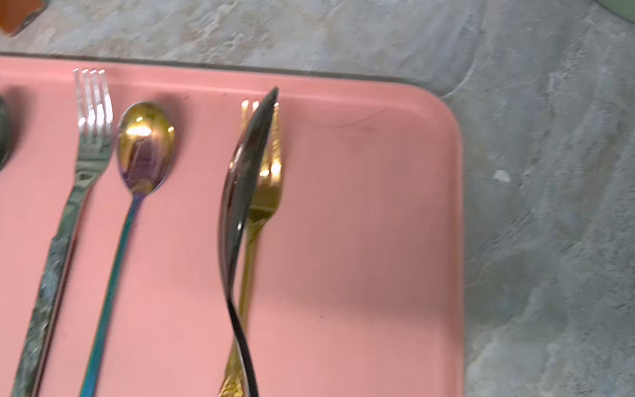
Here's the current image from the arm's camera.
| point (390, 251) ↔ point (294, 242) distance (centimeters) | 5 |
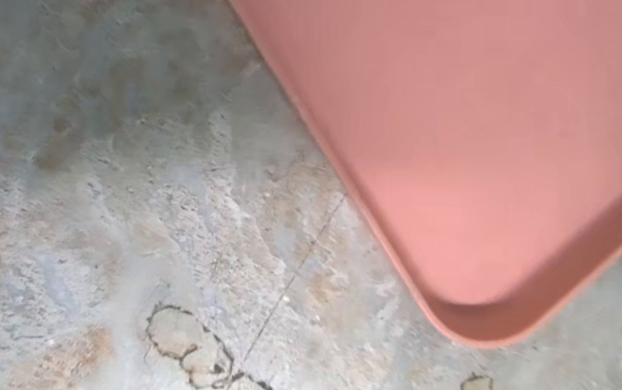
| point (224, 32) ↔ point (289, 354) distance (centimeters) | 11 |
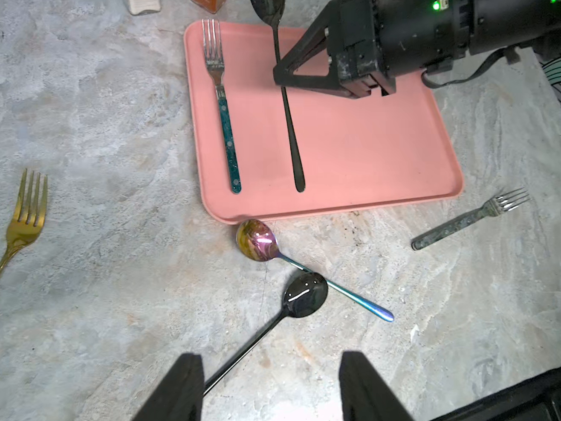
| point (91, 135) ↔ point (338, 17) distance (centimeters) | 27 |
